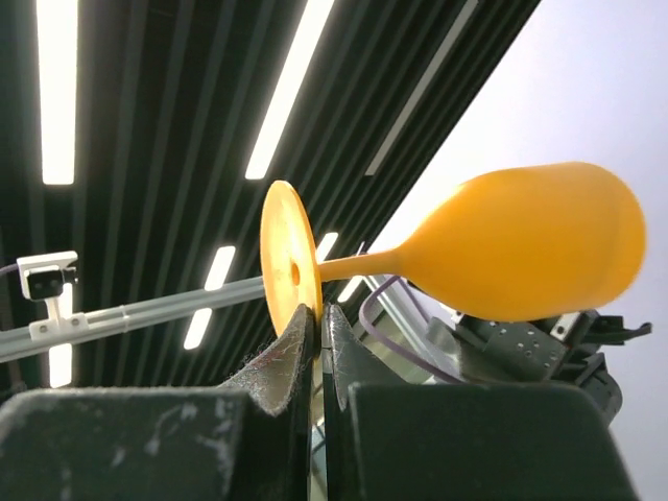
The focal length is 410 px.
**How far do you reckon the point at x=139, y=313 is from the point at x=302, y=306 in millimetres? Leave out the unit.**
616

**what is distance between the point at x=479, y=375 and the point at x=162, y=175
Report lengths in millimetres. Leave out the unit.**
2057

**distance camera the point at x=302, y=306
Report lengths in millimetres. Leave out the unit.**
136

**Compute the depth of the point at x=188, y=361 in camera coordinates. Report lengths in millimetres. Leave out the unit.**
3511

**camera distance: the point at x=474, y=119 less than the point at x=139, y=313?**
no

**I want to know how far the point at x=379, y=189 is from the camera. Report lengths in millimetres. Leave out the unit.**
3196

